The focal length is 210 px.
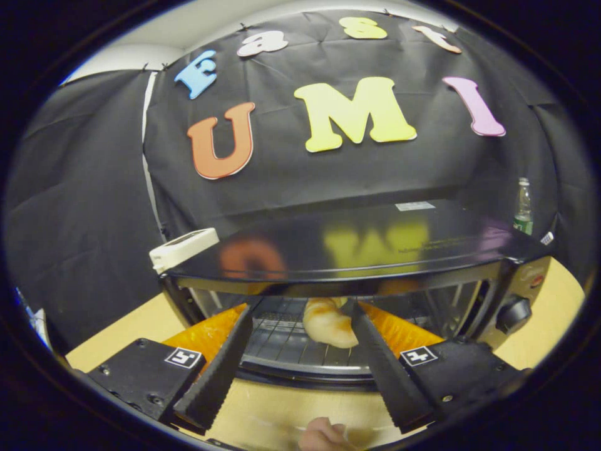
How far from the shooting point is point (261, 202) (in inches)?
26.60

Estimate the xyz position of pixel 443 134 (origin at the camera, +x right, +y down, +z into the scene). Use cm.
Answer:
(45.7, -33.5, 45.6)

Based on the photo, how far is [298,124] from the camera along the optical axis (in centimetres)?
59.2

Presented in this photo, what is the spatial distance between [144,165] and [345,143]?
0.945m

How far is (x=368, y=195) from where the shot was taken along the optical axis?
57.9cm

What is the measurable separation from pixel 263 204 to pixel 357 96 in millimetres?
538

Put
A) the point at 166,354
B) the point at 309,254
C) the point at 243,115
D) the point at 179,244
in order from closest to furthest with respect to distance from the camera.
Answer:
the point at 166,354
the point at 309,254
the point at 179,244
the point at 243,115

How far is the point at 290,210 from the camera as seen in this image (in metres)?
0.652

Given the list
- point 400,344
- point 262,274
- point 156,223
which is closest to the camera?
point 400,344

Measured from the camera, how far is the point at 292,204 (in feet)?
2.125

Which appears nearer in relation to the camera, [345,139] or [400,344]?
[400,344]

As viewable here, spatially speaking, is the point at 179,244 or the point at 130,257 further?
the point at 130,257

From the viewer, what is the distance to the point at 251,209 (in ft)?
2.263

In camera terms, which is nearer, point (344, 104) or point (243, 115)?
point (344, 104)

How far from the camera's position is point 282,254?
0.561ft

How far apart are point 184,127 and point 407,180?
94.3cm

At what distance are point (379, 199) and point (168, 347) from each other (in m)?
0.611

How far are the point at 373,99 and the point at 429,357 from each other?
2.385 feet

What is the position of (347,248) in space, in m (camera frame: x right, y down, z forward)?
(0.038, 0.021, 0.157)

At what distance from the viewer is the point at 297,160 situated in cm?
61.7

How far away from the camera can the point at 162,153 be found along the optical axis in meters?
0.727

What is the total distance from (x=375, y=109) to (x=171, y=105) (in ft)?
3.155

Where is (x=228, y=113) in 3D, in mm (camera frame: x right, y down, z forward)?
(-282, -506, 643)
